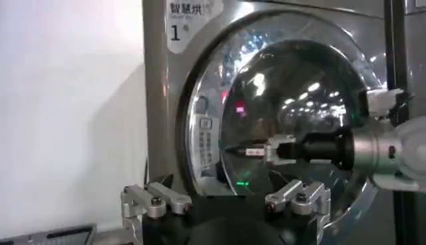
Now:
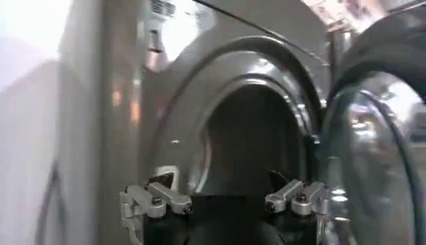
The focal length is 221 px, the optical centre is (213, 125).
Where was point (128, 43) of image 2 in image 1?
[158, 38]
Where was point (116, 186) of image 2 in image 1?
[157, 129]
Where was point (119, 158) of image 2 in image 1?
[158, 112]
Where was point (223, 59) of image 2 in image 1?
[235, 35]
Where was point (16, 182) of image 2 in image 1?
[129, 148]
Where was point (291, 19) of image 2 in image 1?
out of view
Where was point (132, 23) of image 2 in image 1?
[159, 24]
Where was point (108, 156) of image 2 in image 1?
[152, 111]
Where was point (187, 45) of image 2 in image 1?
[200, 30]
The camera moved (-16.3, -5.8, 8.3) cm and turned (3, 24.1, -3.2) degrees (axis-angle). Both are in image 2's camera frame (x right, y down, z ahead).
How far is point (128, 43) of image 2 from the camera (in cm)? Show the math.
In image 1: (158, 38)
Lens distortion: small
With the camera's turn undone = (158, 38) rotated by (-3, -24.1, 3.2) degrees = (49, 27)
Parallax in x = 49 - 128 = -79 px
Pixels from centre = 49 - 213 = -164 px
Depth = (focal length * move right - pixels from centre * move ahead) / parallax = (221 * (-16.3) - (-164) * 8.3) / (-79) = (-3602.3 - (-1361.2)) / (-79) = -2241.1 / (-79) = 28.4 cm
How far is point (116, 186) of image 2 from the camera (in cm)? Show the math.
In image 1: (157, 129)
Lens distortion: small
With the camera's turn undone = (157, 129) rotated by (-3, -24.1, 3.2) degrees = (38, 136)
Parallax in x = 38 - 116 = -78 px
Pixels from centre = 38 - 213 = -175 px
Depth = (focal length * move right - pixels from centre * move ahead) / parallax = (221 * (-16.3) - (-175) * 8.3) / (-78) = (-3602.3 - (-1452.5)) / (-78) = -2149.8 / (-78) = 27.6 cm
